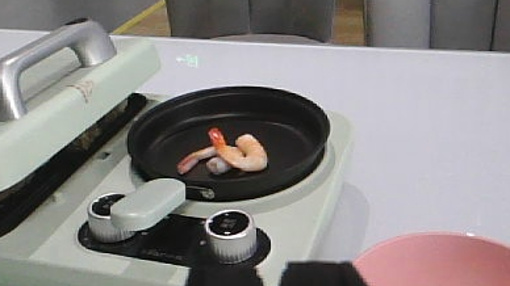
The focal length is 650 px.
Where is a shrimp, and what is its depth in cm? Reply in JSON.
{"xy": [247, 155], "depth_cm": 50.9}
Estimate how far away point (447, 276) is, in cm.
42.7
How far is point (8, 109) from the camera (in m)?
0.436
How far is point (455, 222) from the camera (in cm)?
53.0
